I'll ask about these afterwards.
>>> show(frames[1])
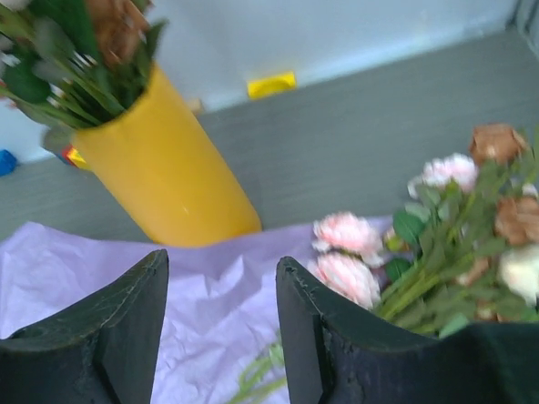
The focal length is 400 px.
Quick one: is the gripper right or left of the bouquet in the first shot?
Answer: left
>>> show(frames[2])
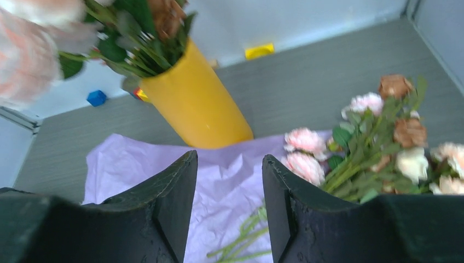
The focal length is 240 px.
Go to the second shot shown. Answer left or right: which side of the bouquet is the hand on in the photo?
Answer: left
